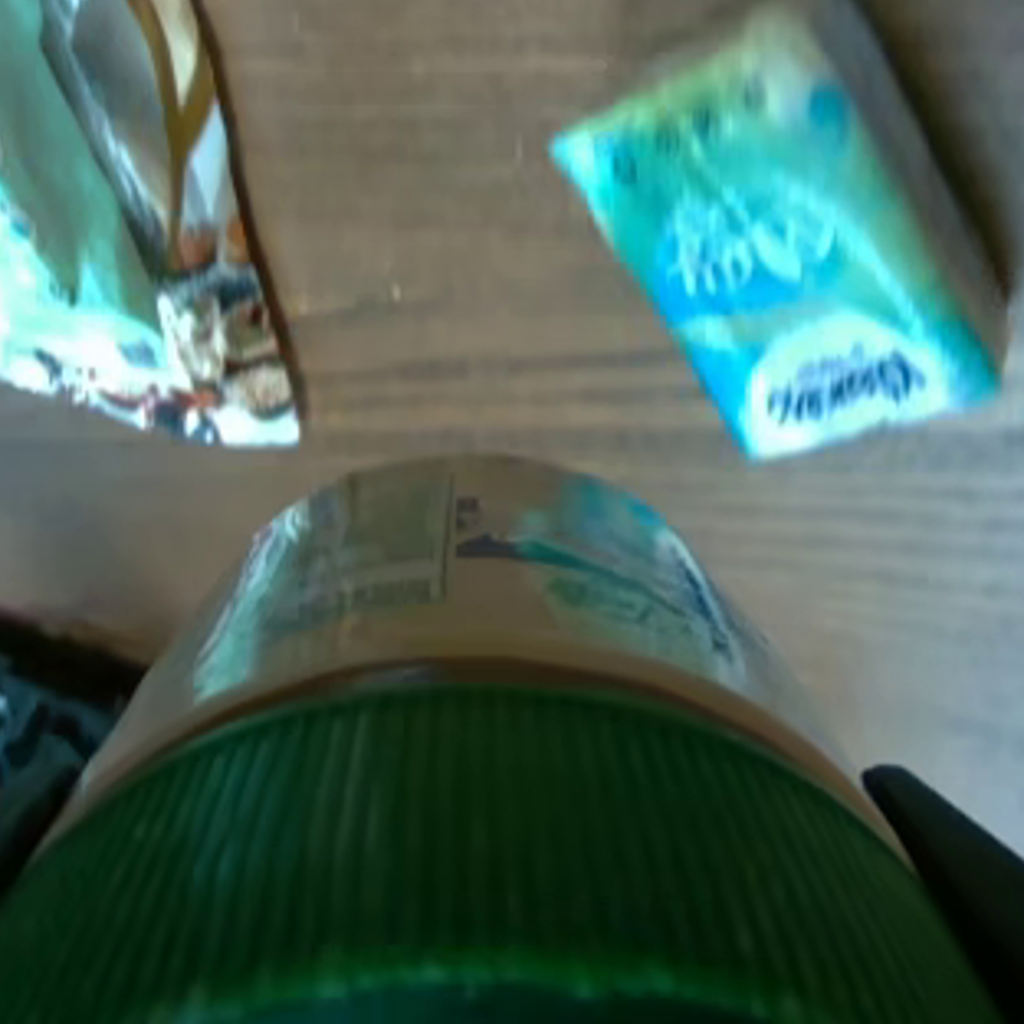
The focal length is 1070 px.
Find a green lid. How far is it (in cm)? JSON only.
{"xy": [431, 848], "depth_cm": 5.8}
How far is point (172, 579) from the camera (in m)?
0.41
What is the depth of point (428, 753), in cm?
6.4
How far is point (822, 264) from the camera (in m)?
0.17
